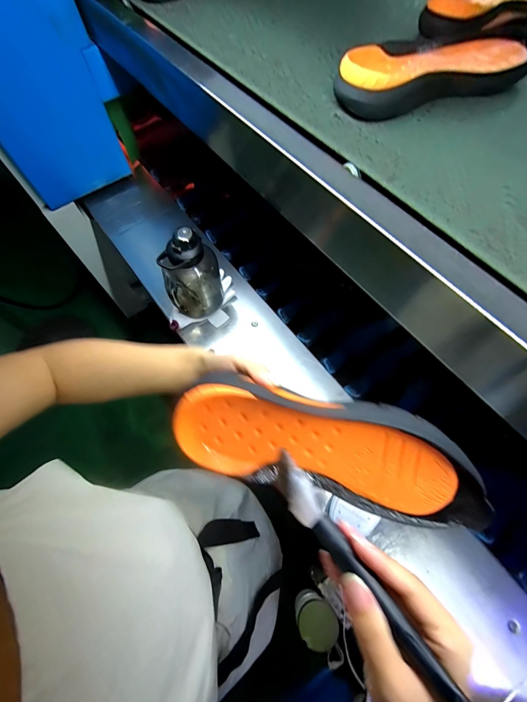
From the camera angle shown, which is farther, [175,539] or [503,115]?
[503,115]

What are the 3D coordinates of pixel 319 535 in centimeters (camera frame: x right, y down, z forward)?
(3.8, 13.1, 19.8)

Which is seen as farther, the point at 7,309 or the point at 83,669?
the point at 7,309

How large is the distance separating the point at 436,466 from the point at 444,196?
30.3cm

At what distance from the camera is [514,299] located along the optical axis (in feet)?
0.969

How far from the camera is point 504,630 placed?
491 millimetres

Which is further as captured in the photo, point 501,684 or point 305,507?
point 501,684

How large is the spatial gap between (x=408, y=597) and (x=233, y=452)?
0.181 m

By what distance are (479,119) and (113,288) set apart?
4.220ft

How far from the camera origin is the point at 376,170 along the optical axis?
1.271 ft

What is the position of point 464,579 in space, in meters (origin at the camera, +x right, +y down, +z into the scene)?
(0.368, 0.427, 0.524)

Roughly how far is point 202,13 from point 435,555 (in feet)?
3.476

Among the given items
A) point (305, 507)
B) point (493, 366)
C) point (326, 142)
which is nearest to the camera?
point (305, 507)

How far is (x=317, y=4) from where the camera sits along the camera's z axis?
559 mm

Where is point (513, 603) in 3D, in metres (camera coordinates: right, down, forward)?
(0.443, 0.454, 0.505)

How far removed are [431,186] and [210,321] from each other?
20.96 inches

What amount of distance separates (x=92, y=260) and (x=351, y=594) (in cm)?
130.9

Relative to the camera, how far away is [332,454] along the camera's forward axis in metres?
0.294

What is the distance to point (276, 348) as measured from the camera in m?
0.756

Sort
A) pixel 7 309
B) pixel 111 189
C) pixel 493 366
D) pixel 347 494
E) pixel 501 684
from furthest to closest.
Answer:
pixel 7 309 > pixel 111 189 > pixel 493 366 > pixel 501 684 > pixel 347 494

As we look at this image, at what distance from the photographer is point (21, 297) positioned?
148.9 centimetres

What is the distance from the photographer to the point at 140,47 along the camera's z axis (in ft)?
1.699

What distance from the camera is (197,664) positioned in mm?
182
